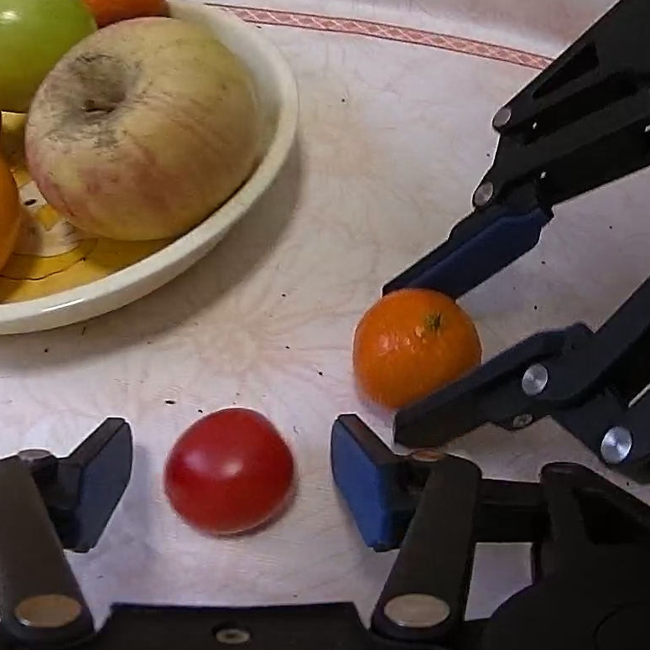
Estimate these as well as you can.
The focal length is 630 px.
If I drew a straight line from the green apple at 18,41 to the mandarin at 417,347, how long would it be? 160 mm
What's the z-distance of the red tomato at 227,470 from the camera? 144 mm
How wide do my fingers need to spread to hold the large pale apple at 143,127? 71 mm
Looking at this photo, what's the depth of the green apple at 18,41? 192 mm
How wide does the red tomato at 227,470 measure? 33 mm
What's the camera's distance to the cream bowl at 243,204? 184 mm
